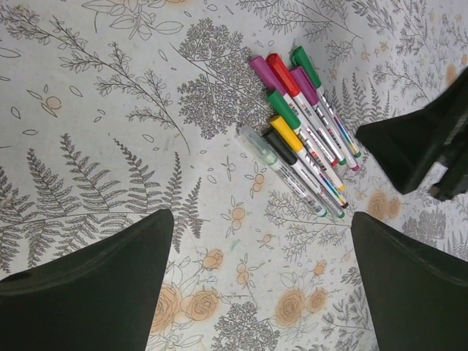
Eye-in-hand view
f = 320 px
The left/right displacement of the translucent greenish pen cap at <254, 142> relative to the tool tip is 1.0 centimeters to the left.
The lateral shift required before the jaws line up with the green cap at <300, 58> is 3.1 centimeters to the right.
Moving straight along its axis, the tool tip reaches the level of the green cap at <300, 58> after 18.7 centimeters.
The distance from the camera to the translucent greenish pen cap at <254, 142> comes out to 27.0 centimeters.
